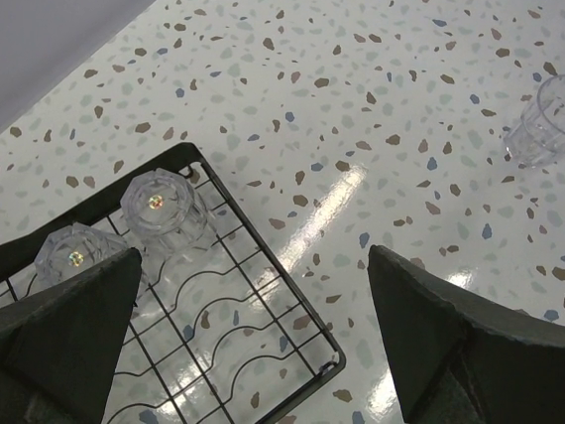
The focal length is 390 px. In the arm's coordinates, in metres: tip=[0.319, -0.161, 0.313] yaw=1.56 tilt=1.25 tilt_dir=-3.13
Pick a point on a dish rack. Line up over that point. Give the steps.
Dish rack: pixel (228, 345)
Going straight down, the gripper lands at: (280, 318)
Gap right in the image ≈ -0.056 m
Gap up in the image ≈ -0.028 m
Image right, in the arm's axes = (cos(yaw), sin(yaw)) = (cos(1.56), sin(1.56)) = (0.011, 1.000)
Image up, in the arm's axes = (-sin(yaw), cos(yaw)) = (-1.000, 0.011)
Move = gap right · image right + gap up · image up = -0.056 · (0.011, 1.000) + (-0.028) · (-1.000, 0.011) = (0.027, -0.056) m
Goal = tip + move = (0.319, -0.161) + (0.027, -0.056) = (0.346, -0.217) m
Distance to move = √(0.027² + (-0.056)²) = 0.062 m
Already lined up (within 0.02 m)? 0.062 ≥ 0.02, so no
